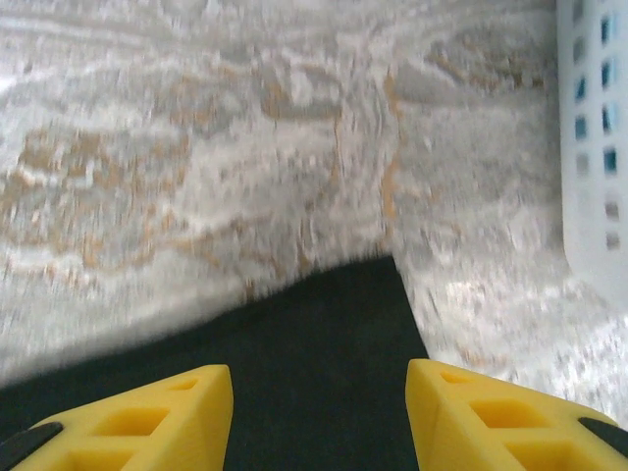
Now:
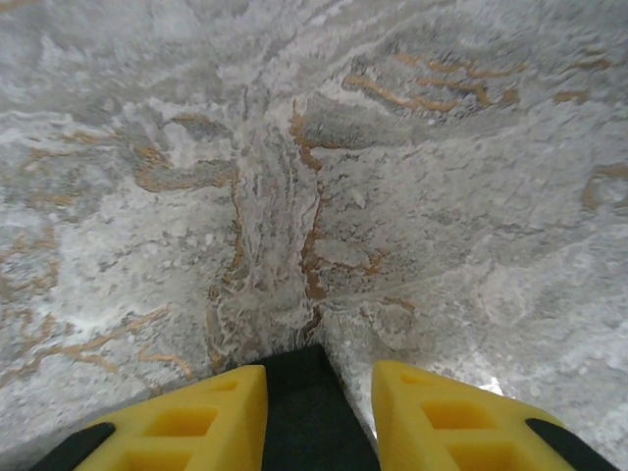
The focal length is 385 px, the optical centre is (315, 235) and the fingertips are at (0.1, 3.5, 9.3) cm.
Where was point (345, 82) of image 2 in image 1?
[426, 58]
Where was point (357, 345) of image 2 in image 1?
[415, 259]
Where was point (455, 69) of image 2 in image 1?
[502, 59]
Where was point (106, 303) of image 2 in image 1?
[220, 206]
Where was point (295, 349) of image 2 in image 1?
[368, 258]
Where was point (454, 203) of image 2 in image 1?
[494, 155]
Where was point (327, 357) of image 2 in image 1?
[395, 266]
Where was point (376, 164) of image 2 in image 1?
[442, 119]
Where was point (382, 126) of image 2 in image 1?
[448, 92]
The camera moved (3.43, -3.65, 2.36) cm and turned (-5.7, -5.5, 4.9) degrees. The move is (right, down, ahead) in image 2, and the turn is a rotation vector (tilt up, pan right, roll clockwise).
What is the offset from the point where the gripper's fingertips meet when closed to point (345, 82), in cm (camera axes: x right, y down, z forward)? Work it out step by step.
Match in image 1: (426, 58)
Lens distortion: small
Corrected for the turn = (426, 58) rotated by (5.7, 5.5, -4.9) degrees = (456, -9)
Shift in x = 456 − 345 = 111 px
Pixels from centre = 456 − 315 = 141 px
Depth = (focal length × move right − pixels from centre × move ahead) / shift = (385 × 3.43 − 141 × 2.36) / 111 = (1320.55 − 332.76) / 111 = 987.79 / 111 = 8.9 cm
Right of the camera = (x − centre x) × depth / focal length = (345 − 315) × 8.9 / 385 = 0.7 cm
Down from the camera = (y − centre y) × depth / focal length = (82 − 235) × 8.9 / 385 = -3.5 cm
Offset = (right, down, depth) − fingertips = (0.7, -3.5, 8.9) − (0.1, 3.5, 9.3) = (0.6, -7.0, -0.4) cm
Between the fingers? no
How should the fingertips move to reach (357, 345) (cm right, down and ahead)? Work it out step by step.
Match in image 1: (415, 259)
Lens distortion: small
Corrected for the turn = (415, 259) rotated by (5.7, 5.5, -4.9) degrees = (456, 210)
Shift in y = 210 − 345 = -135 px
Pixels from centre = 210 − 235 = -25 px
Depth = (focal length × move down − pixels from centre × move ahead) / shift = (385 × (-3.65) − (-25) × 2.36) / (-135) = (-1405.25 − (-59)) / (-135) = -1346.25 / (-135) = 10.0 cm
Right of the camera = (x − centre x) × depth / focal length = (357 − 315) × 10.0 / 385 = 1.1 cm
Down from the camera = (y − centre y) × depth / focal length = (345 − 235) × 10.0 / 385 = 2.9 cm
Offset = (right, down, depth) − fingertips = (1.1, 2.9, 10.0) − (0.1, 3.5, 9.3) = (1.0, -0.6, 0.7) cm
Between the fingers? maybe
